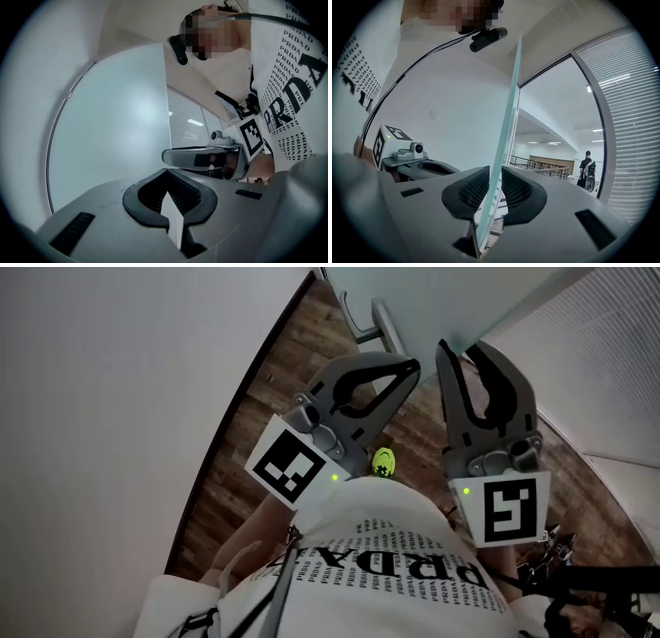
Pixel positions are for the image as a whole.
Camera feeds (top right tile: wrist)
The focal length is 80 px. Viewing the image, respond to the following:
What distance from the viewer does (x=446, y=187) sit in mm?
48
